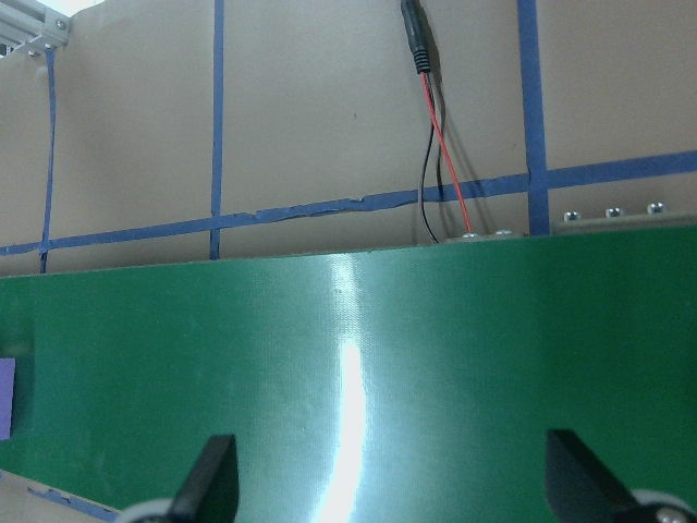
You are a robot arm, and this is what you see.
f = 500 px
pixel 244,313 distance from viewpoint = 27.4 cm
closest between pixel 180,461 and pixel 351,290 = Pixel 351,290
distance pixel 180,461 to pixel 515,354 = 20.0 cm
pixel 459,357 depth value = 21.3 cm
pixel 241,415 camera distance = 26.9 cm
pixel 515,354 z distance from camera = 20.1 cm
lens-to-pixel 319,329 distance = 25.0 cm
